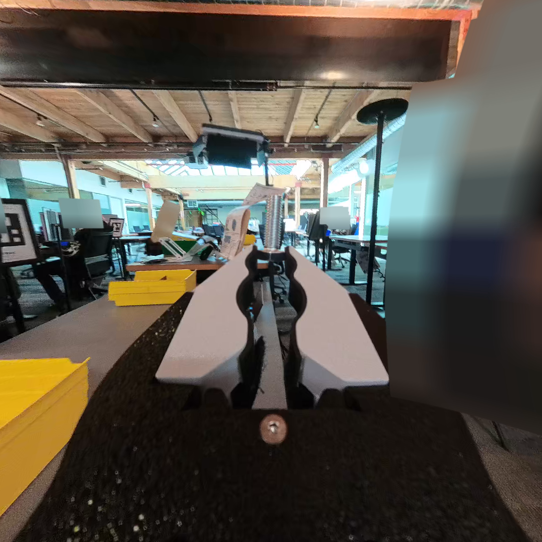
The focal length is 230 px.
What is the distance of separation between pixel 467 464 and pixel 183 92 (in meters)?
5.695

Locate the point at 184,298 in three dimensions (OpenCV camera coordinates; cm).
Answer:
(-3.5, 1.1, 9.1)

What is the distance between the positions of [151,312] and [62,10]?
121.98 inches

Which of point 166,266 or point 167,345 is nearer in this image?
point 167,345

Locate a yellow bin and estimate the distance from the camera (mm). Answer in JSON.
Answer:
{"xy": [152, 286], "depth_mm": 876}

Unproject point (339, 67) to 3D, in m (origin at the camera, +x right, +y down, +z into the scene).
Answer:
(0.672, -2.008, 2.242)

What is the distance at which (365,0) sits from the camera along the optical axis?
1.747 metres

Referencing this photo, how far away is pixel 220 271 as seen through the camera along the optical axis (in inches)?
4.22

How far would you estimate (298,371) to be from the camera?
0.073 m

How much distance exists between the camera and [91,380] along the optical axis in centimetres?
46.3

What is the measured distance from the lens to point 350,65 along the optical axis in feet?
7.372

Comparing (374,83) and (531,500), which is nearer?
(531,500)

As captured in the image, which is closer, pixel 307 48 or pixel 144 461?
pixel 144 461

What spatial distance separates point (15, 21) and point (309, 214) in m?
3.489

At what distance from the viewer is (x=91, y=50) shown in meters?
2.113

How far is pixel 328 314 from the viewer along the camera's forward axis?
84 mm

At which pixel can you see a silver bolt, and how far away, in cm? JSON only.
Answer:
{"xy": [274, 221], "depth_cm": 13.1}

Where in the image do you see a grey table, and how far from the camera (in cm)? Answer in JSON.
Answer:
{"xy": [88, 328], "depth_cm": 70.3}

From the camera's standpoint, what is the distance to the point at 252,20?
210.1 cm

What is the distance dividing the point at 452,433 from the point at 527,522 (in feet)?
4.274
